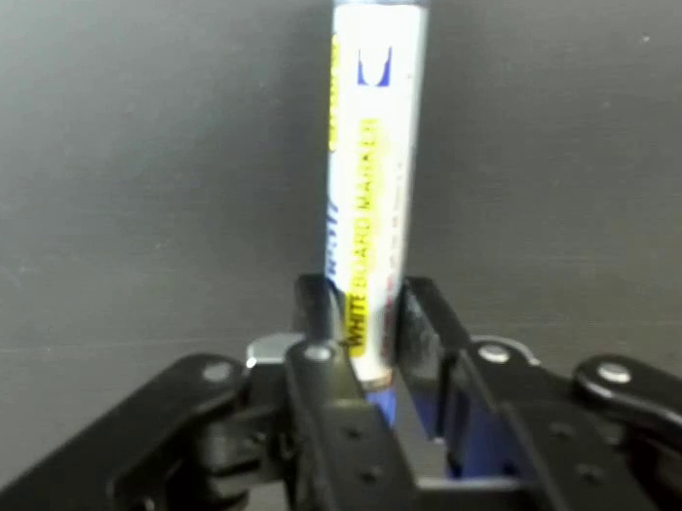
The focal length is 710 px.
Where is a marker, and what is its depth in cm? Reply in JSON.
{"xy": [381, 0], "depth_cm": 13.9}
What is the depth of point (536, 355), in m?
0.210
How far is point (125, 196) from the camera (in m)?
0.193
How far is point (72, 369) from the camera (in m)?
0.217
